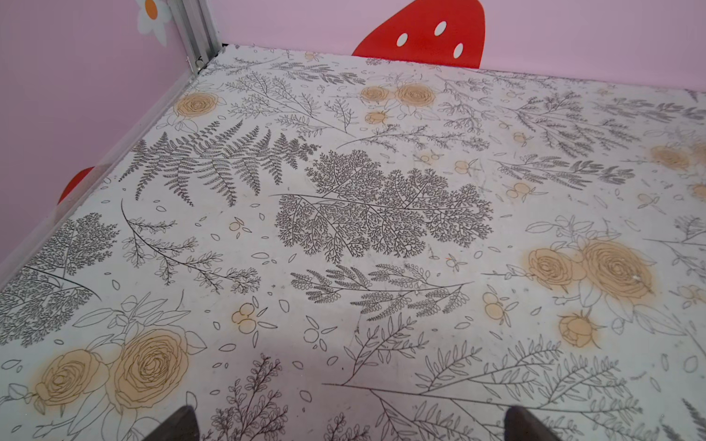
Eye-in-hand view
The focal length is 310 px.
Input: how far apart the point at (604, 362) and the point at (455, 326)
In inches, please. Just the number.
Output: 3.0
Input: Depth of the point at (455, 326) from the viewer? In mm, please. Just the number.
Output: 174
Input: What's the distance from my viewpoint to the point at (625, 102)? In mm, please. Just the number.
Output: 310
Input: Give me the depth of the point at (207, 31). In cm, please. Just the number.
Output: 37.9
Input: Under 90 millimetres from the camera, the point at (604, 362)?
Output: Nope.
